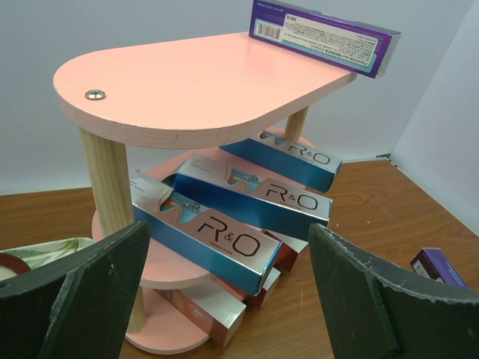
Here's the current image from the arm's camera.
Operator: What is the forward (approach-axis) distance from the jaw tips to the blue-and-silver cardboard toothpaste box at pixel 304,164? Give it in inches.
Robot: 8.4
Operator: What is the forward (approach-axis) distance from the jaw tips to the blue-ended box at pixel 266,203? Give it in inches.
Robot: 4.8
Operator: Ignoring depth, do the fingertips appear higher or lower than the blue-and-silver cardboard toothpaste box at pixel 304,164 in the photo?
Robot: lower
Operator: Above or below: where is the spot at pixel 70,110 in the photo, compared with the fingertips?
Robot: above
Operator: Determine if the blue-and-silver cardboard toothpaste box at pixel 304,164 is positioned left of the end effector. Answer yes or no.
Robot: no
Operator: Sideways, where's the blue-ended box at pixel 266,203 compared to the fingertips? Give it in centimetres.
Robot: 3.5 to the right
